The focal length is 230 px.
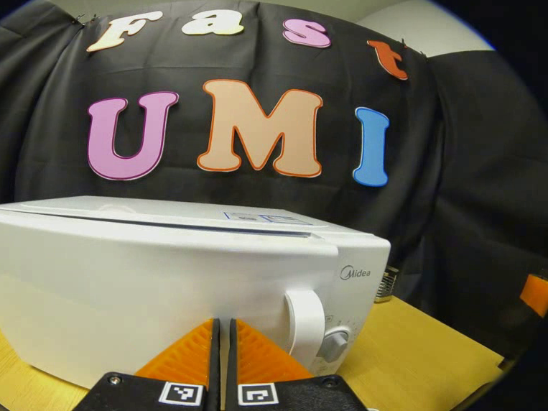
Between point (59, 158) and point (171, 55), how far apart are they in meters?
0.516

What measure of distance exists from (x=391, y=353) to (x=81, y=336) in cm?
46.5

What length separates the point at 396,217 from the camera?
0.736 metres

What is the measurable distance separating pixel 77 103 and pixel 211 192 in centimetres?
58.9

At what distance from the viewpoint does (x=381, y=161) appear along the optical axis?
0.690 metres

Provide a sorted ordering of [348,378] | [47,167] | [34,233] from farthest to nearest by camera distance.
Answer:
[47,167] > [348,378] > [34,233]

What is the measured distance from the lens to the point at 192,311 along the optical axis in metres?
0.128

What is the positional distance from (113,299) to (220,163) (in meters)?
0.489

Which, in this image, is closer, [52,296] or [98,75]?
[52,296]

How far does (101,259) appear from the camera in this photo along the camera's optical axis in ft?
0.364

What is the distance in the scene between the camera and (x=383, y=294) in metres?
0.530

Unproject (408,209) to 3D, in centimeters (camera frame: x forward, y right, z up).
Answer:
(75.5, 50.8, -0.5)

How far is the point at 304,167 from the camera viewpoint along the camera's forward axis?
2.031ft

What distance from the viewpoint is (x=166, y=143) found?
20.85 inches

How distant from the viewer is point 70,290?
0.104 metres

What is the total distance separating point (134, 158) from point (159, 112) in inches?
6.29

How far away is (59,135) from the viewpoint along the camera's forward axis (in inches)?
18.16

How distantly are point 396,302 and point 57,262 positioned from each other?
2.327ft

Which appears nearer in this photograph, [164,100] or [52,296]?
[52,296]

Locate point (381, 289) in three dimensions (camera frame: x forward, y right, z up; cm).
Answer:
(53.3, 30.0, -24.3)

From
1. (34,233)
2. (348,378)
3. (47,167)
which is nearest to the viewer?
(34,233)

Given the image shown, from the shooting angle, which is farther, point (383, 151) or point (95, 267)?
point (383, 151)

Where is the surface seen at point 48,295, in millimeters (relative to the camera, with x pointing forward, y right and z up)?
(97, -169, -77)
